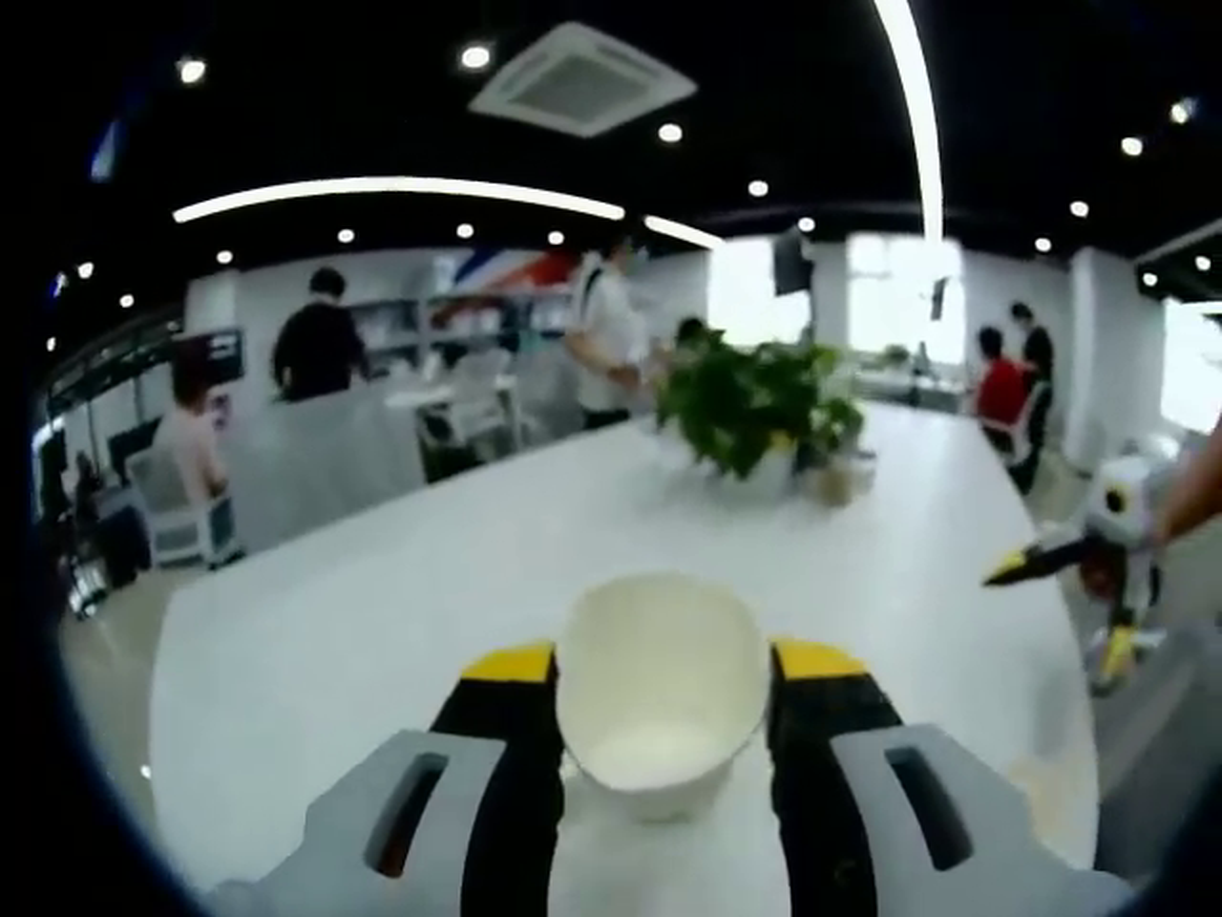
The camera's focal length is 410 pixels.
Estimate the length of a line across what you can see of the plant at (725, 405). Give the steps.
True span ≈ 33.1 cm
Endpoints: (660, 397), (846, 421)
Apparent span = √((846 - 660)² + (421 - 397)²) = 188 px
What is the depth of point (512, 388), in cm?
273.6
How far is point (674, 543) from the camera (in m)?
0.595
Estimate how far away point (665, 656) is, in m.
0.106
